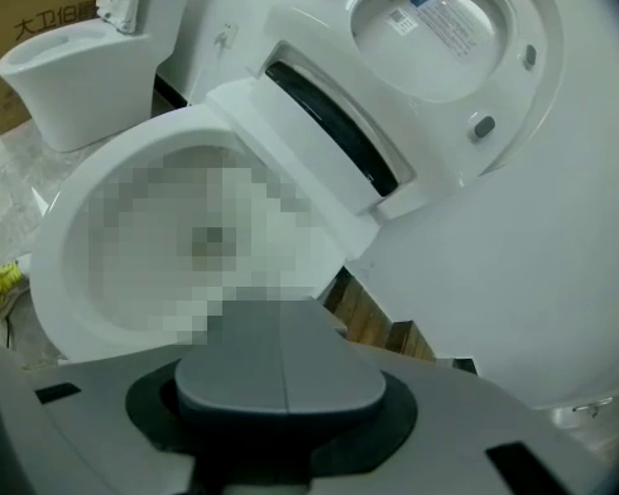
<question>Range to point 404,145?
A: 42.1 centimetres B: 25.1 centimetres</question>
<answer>B</answer>
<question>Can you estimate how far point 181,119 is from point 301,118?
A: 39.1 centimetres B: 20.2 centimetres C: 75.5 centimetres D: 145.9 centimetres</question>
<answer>B</answer>
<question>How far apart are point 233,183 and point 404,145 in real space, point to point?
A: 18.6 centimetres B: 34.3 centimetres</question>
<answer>B</answer>
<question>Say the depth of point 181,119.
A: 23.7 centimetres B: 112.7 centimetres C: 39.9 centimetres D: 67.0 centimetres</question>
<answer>A</answer>
